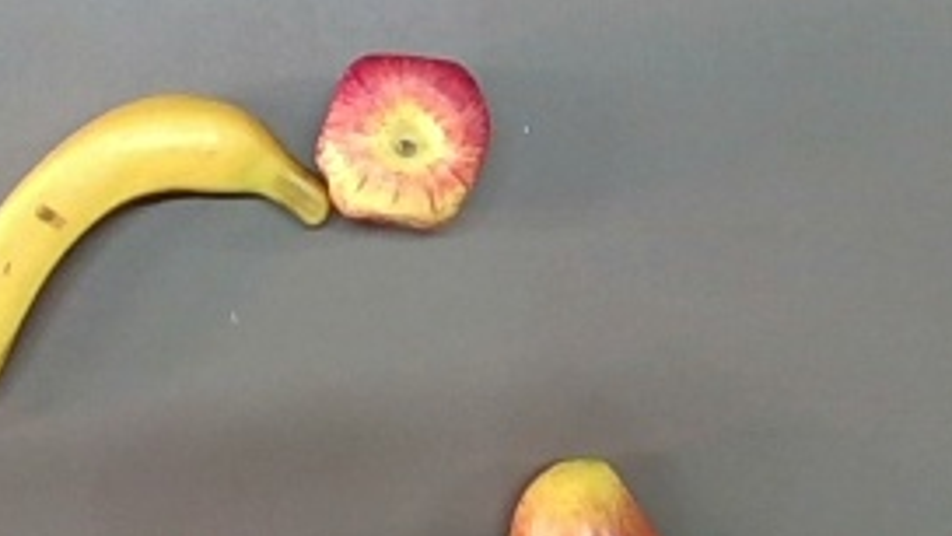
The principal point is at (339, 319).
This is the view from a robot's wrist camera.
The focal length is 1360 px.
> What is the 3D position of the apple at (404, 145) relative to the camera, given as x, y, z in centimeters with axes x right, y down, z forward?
(2.4, -6.4, 50.0)
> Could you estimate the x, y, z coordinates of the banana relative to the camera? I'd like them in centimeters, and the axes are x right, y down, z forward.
(-6.8, -6.7, 51.9)
